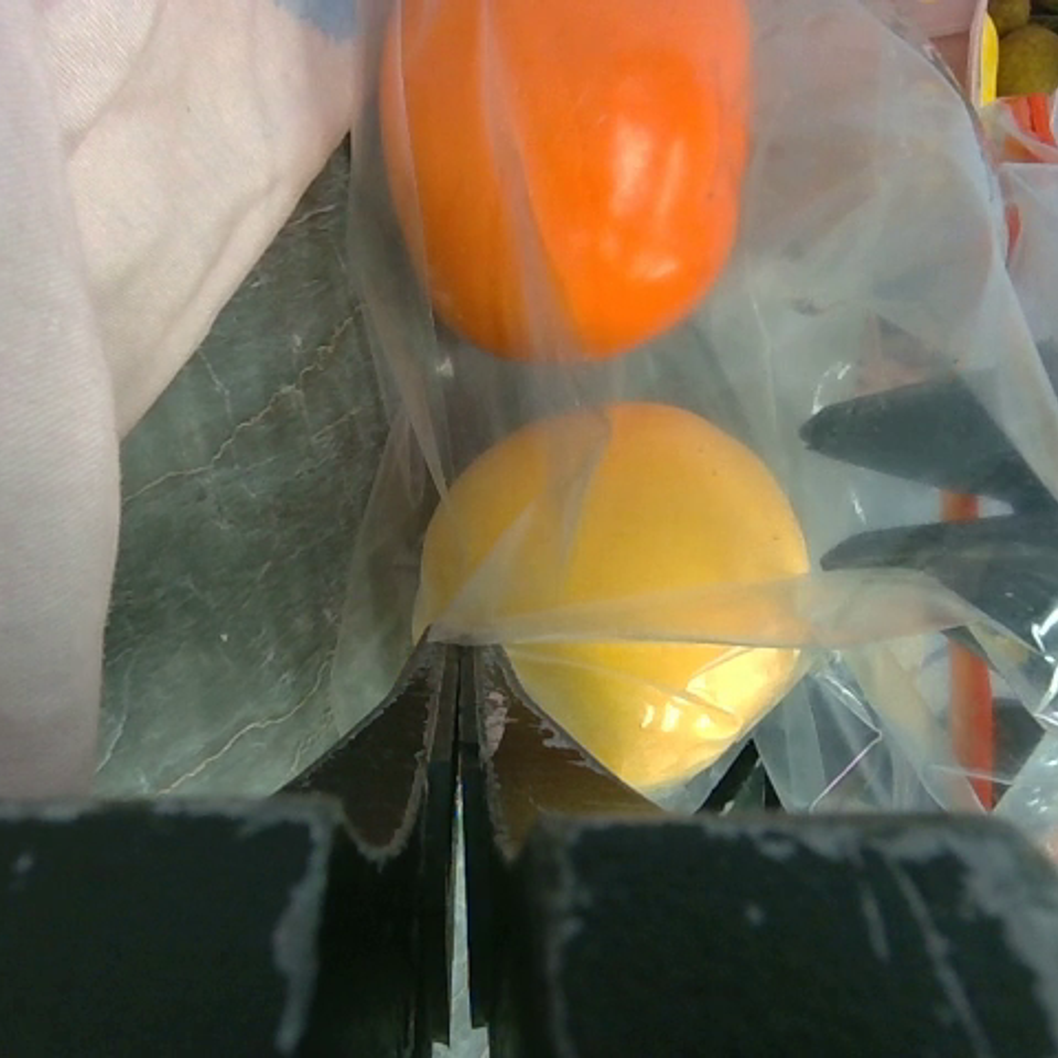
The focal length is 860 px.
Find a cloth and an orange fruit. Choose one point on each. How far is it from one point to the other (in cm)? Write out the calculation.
Cloth: pixel (109, 199), depth: about 10.9 cm
Orange fruit: pixel (563, 137), depth: about 14.4 cm
Difference in the image plane: about 6.6 cm
Depth difference = 14.4 - 10.9 = 3.5 cm
Total distance = sqrt(difference in the image plane^2 + depth difference^2) = sqrt(6.6^2 + 3.5^2) = 7.5 cm
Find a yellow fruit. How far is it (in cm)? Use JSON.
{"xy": [1034, 54], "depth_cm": 30.6}
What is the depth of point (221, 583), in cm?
15.0
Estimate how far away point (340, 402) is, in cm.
16.8
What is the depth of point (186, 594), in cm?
14.4
